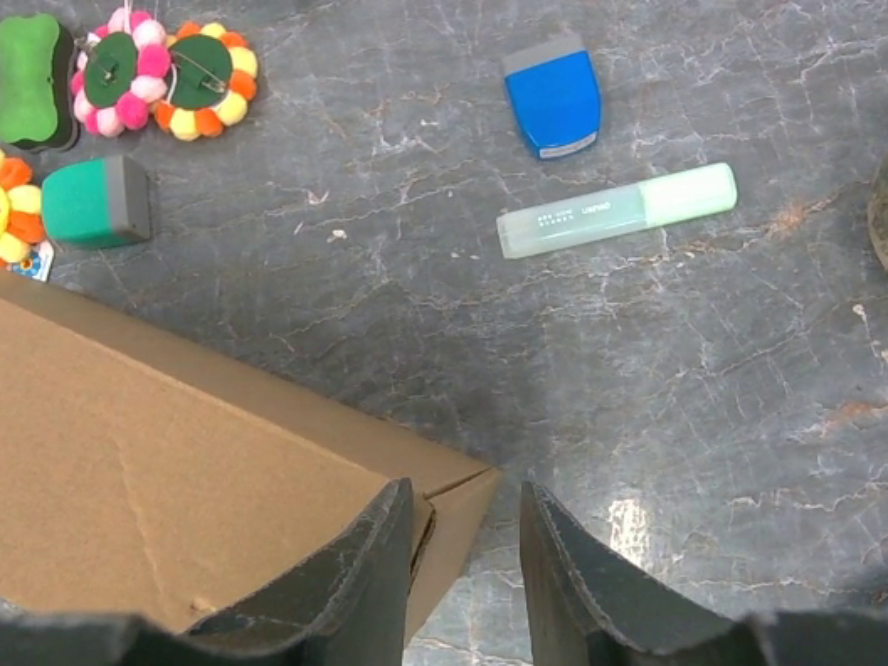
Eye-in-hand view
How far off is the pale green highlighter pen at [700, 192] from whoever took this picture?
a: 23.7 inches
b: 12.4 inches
b: 12.4 inches
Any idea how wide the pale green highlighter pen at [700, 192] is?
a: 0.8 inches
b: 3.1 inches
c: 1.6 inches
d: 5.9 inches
a: 0.8 inches
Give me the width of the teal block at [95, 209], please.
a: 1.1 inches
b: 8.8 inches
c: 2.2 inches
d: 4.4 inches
c: 2.2 inches
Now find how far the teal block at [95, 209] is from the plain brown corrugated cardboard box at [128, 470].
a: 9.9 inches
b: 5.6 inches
a: 9.9 inches
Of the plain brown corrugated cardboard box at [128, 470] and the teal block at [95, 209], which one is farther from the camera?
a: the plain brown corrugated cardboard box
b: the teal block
b: the teal block
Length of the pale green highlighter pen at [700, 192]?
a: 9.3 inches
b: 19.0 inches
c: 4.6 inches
c: 4.6 inches
